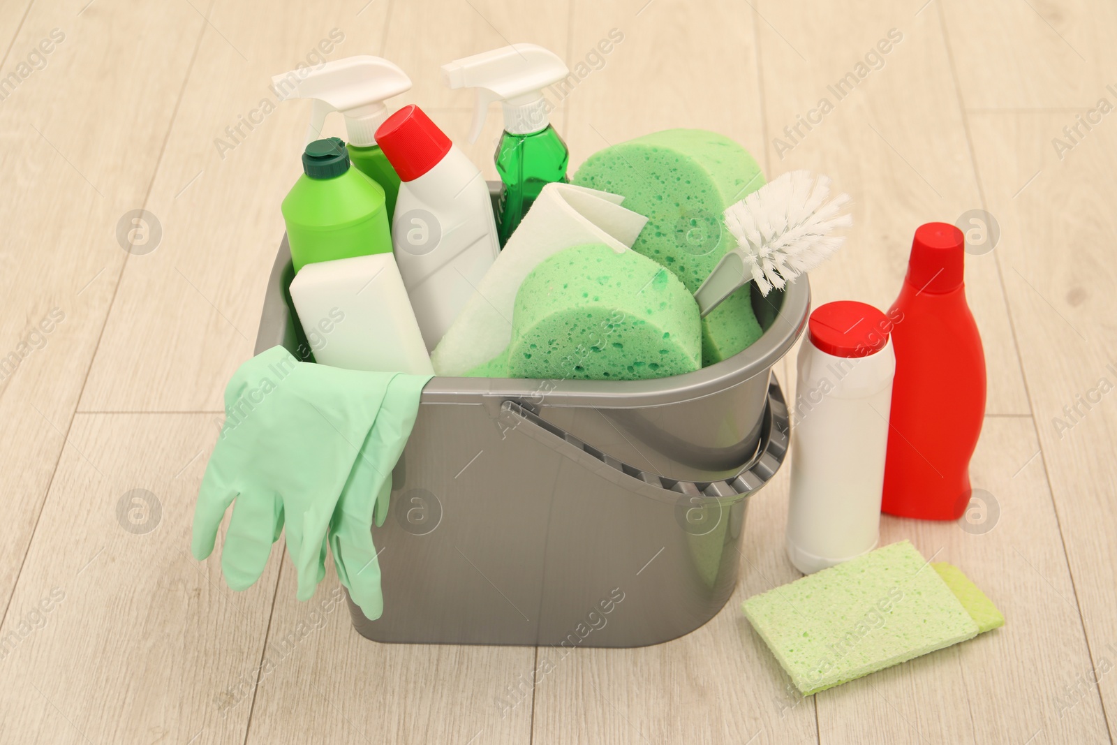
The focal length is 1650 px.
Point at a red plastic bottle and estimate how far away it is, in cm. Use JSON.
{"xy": [933, 383], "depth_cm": 127.2}
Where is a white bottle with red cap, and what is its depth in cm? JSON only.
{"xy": [840, 435], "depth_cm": 122.3}
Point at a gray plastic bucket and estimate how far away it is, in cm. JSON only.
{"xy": [573, 496], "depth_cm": 116.0}
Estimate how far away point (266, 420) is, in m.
1.10
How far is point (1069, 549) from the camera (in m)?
1.32
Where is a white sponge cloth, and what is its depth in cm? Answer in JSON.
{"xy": [522, 257], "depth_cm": 115.9}
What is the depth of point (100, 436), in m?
1.46
